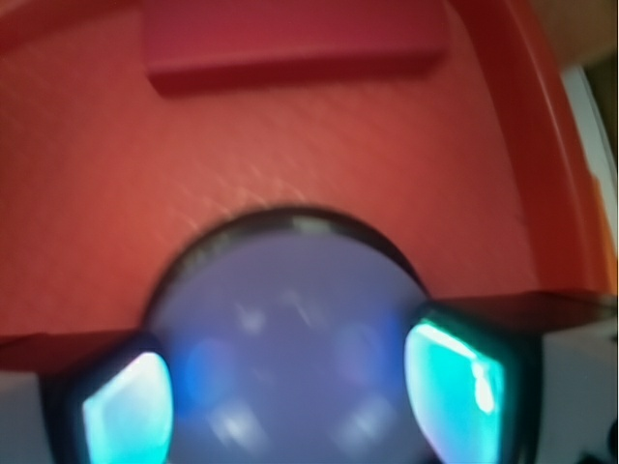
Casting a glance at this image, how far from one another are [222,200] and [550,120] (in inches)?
3.78

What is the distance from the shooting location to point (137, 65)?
0.090 metres

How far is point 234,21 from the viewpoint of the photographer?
79mm

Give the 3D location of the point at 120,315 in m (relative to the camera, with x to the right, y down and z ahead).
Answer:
(-0.050, 0.023, 0.091)

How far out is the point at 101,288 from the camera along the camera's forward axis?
3.53 inches

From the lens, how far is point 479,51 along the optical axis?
0.311 feet

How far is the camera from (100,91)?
89 mm

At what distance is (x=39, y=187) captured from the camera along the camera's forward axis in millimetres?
87

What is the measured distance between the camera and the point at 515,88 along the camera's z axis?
0.089m

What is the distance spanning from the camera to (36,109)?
0.284 ft

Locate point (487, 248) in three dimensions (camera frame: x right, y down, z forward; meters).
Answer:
(0.061, 0.004, 0.098)

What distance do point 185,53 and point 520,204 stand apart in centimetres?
10.8

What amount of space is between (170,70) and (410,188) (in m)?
0.074

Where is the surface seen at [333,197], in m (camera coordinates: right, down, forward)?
(0.012, -0.012, 0.094)

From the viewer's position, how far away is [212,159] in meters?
0.092

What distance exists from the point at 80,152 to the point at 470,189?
11.7 cm

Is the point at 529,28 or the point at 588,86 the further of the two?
the point at 588,86
